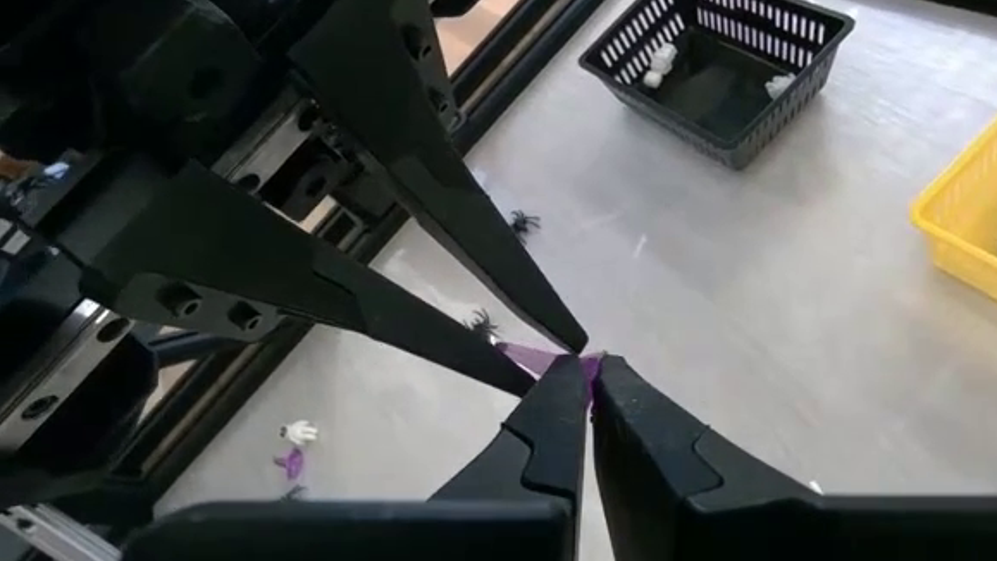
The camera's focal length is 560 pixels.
**fingertips to the black basket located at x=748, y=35, forward component along the gripper's pointing direction only?
A. 982mm
B. 593mm
C. 358mm
D. 216mm**
C.

**Which way should I jog the tool to line it up with the black basket, left or right?
A. left
B. right**
B.

**What vertical jog, in the tool frame, puts the fingertips in line with the black basket?
A. 91mm up
B. 91mm down**
A.

